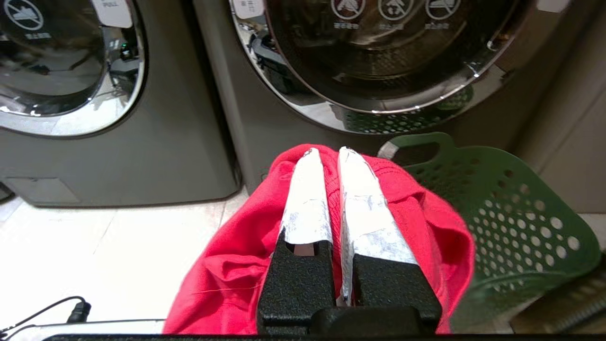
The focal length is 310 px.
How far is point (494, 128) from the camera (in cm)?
66.5
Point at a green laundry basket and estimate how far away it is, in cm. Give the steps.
Pixel: (537, 247)
Opposite edges: (466, 147), (530, 298)
Apparent size = sqrt((530 - 466)^2 + (298 - 147)^2) = 164 px
Physical size: about 29.6 cm
Depth = focal length * physical size / apparent size = 310 * 29.6 / 164 = 56.0 cm
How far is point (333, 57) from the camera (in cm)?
55.9
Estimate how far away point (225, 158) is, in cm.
82.9
